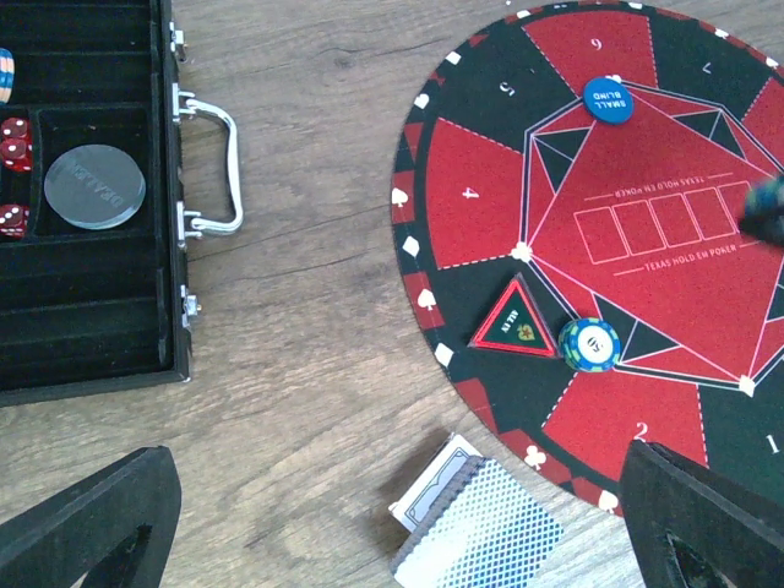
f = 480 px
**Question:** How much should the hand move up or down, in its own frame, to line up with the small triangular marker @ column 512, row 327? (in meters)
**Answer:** down by 0.096 meters

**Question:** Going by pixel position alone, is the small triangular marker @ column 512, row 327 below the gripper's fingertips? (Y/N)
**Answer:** N

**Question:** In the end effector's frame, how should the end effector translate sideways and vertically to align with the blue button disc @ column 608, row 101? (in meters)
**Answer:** right by 0.191 meters / up by 0.052 meters

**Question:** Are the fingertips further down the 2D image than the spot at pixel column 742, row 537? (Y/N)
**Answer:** N

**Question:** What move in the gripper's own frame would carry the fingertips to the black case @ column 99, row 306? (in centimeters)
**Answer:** left by 18.3 centimeters / down by 5.6 centimeters / forward by 19.1 centimeters

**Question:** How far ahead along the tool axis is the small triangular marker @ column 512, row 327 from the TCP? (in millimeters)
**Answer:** ~239 millimeters

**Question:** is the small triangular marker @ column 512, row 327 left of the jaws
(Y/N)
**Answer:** N

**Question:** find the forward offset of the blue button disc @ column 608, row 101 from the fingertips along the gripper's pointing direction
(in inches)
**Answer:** ~15.6 inches

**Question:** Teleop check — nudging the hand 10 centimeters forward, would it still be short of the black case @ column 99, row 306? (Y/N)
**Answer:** Y

